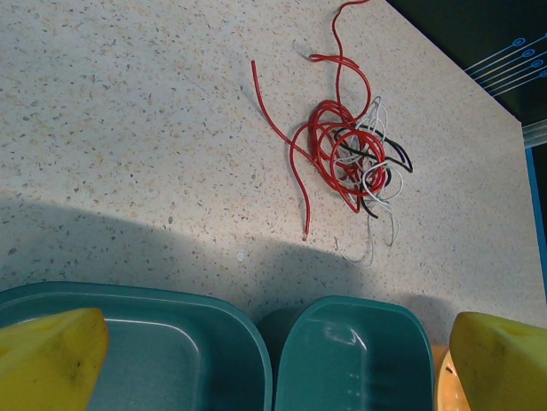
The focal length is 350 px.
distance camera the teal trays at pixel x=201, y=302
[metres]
0.186m
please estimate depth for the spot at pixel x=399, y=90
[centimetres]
47.8cm
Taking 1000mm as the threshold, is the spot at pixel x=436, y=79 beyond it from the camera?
No
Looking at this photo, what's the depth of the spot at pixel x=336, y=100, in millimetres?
392mm
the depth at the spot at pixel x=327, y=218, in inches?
13.7in
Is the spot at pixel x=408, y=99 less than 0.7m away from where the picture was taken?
Yes
